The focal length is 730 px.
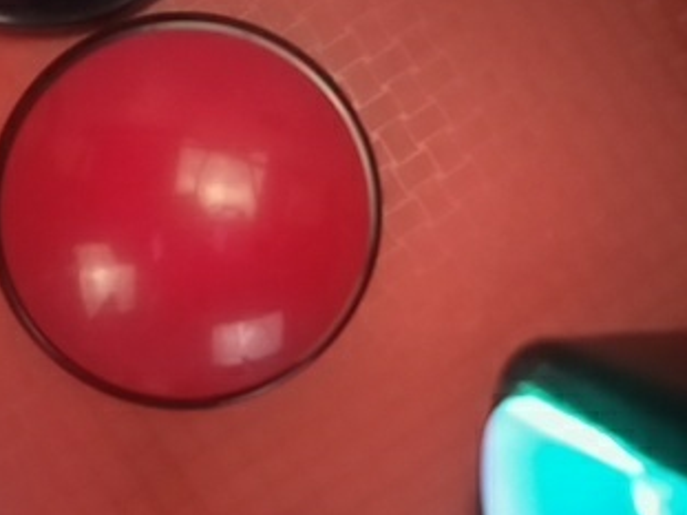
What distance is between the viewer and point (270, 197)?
13.3cm

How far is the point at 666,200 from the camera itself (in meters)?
0.192

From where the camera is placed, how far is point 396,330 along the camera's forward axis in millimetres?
179

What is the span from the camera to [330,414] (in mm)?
178

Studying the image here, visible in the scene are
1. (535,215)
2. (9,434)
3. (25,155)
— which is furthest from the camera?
(535,215)

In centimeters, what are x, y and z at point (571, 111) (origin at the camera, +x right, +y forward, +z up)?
(5.6, 18.4, 3.6)

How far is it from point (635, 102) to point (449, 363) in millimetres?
79

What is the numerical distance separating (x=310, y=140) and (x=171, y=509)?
0.312ft

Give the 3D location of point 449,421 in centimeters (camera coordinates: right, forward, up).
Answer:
(2.5, 18.4, -3.9)

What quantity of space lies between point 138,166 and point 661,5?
140 mm

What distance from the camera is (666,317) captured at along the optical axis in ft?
0.638

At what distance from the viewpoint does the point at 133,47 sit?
0.129 metres

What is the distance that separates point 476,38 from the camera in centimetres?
17.8

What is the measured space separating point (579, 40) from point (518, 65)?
17 mm

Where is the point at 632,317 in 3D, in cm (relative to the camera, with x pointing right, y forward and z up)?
(7.2, 19.2, -1.5)

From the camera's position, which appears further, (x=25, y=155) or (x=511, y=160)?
(x=511, y=160)

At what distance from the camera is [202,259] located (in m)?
0.131

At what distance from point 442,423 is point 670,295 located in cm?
6.6

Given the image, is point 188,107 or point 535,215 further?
point 535,215

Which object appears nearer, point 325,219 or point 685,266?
point 325,219

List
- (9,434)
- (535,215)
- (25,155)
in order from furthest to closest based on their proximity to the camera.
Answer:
(535,215), (9,434), (25,155)

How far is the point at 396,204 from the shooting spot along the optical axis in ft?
0.580

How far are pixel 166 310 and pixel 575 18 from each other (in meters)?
0.123
